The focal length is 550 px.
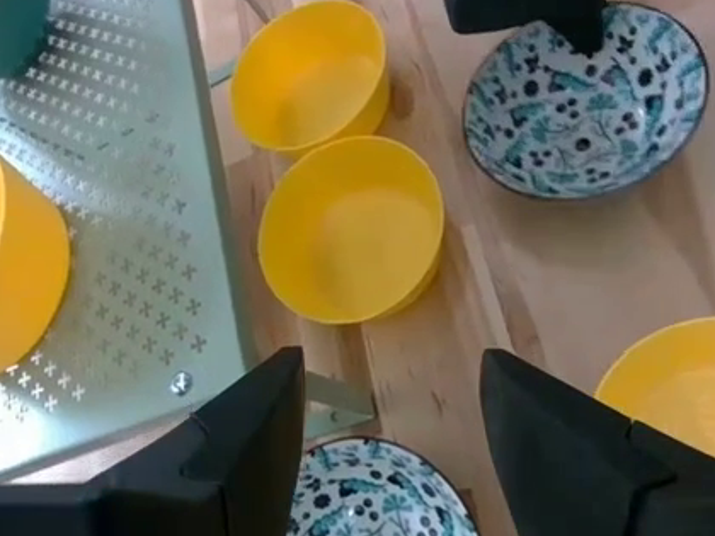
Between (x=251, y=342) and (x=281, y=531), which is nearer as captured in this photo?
(x=281, y=531)

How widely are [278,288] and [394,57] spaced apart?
204 millimetres

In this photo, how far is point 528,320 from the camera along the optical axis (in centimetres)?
32.4

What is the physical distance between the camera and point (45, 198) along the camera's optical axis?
0.250 m

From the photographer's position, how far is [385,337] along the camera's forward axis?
0.352 meters

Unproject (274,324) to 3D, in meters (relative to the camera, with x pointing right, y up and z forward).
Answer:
(-0.058, -0.039, 0.384)

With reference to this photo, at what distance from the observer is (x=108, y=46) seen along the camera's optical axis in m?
0.300

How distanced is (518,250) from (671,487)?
0.951ft

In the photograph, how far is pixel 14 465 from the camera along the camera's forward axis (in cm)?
23.5

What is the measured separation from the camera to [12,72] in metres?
0.324

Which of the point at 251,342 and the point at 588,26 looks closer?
the point at 251,342

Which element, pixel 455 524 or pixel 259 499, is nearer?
pixel 259 499

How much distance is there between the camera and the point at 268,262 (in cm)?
35.1

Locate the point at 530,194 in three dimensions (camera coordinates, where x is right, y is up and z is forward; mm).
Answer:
(94, 40, 301)

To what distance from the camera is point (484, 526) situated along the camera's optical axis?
0.297 meters

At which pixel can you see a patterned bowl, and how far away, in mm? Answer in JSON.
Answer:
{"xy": [365, 519], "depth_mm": 308}

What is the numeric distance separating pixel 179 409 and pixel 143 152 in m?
0.124

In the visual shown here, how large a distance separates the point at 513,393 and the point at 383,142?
272 millimetres
